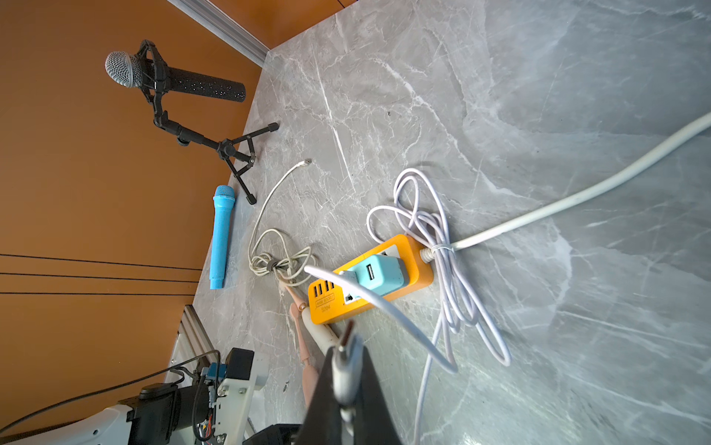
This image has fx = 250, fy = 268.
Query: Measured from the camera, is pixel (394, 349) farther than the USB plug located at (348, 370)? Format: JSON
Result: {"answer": true}
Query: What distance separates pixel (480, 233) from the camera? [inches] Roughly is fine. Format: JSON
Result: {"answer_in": 9}
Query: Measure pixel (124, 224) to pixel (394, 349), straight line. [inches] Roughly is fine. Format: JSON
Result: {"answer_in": 28}
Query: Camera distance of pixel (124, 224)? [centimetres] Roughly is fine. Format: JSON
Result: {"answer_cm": 61}
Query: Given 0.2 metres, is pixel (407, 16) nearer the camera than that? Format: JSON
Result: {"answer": false}
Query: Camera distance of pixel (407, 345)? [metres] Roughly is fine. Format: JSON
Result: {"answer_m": 0.26}
